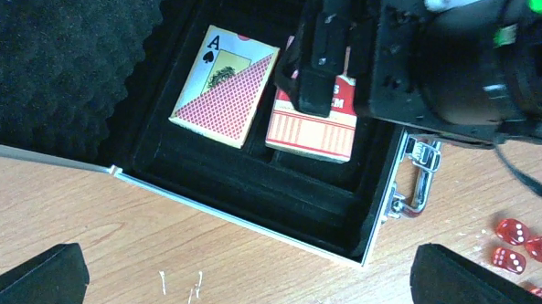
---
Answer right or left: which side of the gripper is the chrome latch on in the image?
Right.
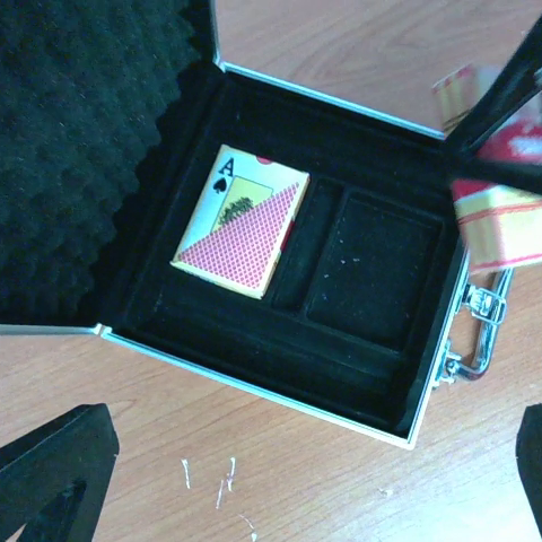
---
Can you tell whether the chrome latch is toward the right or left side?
Right.
